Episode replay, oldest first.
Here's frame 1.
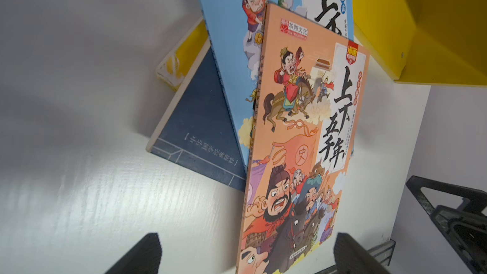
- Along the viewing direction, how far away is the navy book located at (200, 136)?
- 144 mm
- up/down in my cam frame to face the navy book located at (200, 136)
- Up
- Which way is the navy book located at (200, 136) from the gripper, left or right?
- Left
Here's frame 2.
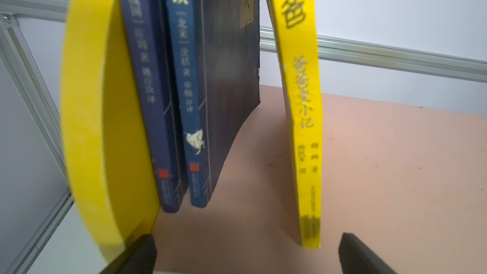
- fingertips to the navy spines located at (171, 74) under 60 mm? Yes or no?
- No
